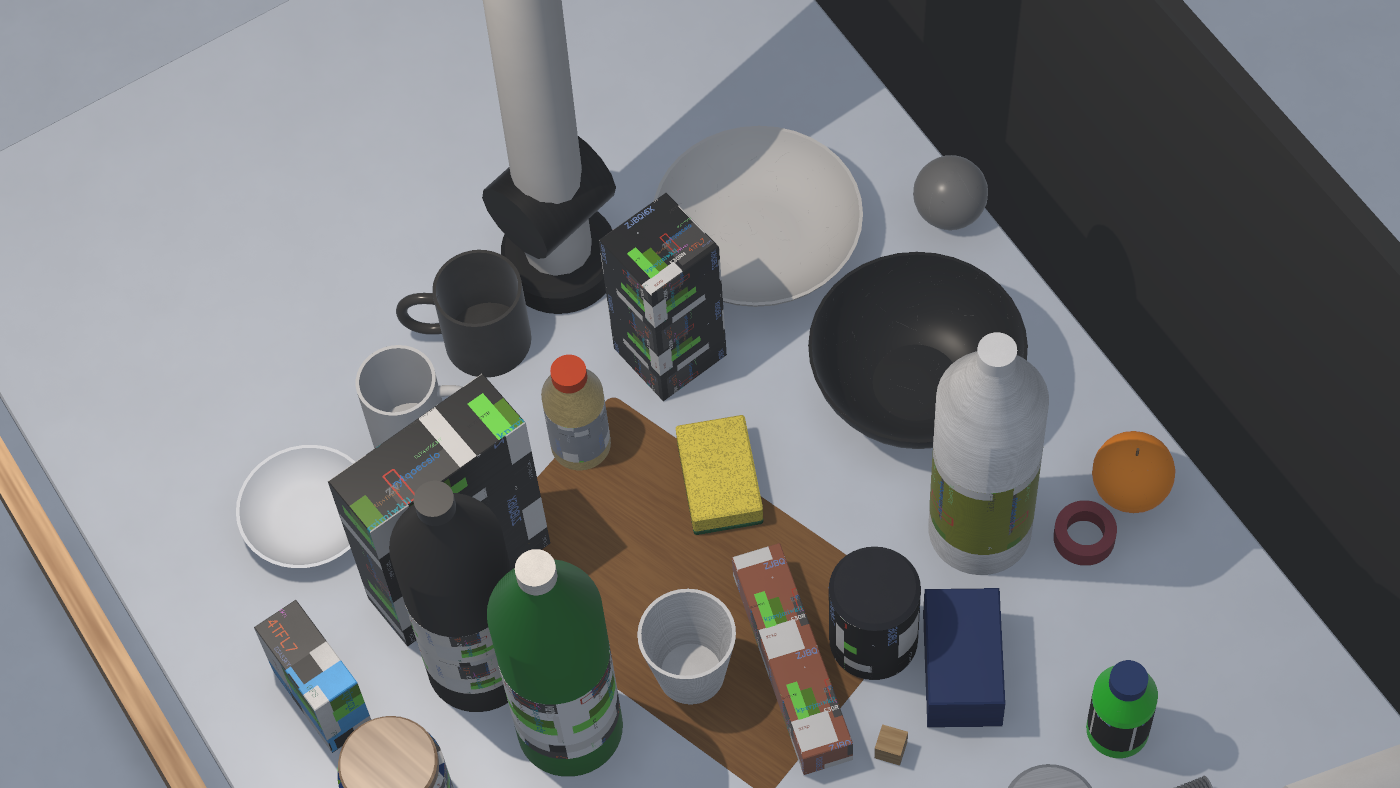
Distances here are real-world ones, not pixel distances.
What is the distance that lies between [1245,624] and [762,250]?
1.788 ft

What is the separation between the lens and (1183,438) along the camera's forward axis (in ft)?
9.641

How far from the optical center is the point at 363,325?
259.3cm

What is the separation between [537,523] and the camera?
95.88 inches

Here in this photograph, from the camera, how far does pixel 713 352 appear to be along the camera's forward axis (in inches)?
99.98

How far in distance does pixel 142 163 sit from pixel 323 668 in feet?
1.960

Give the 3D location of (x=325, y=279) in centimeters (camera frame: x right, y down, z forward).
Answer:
(-33.8, -10.3, 261.7)

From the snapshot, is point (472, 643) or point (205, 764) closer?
point (472, 643)

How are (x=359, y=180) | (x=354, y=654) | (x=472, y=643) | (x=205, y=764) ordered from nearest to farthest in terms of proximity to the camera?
(x=472, y=643) < (x=354, y=654) < (x=359, y=180) < (x=205, y=764)

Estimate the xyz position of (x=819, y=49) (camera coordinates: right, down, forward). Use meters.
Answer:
(0.112, -0.322, 2.714)

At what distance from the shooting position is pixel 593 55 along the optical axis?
272.2 cm

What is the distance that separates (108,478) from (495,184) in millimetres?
428

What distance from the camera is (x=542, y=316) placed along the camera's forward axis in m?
2.589

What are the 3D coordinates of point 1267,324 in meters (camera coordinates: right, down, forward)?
(0.512, -0.063, 2.618)

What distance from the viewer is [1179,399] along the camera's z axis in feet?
9.497

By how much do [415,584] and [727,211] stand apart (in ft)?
1.889

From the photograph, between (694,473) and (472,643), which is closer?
(472,643)

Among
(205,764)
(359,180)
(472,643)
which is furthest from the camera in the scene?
(205,764)

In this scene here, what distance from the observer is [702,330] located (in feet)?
8.179

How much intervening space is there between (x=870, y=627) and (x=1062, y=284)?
800 millimetres

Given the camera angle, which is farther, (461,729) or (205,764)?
(205,764)

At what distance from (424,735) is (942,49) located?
103.2 centimetres

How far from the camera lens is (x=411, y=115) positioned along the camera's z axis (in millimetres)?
2698
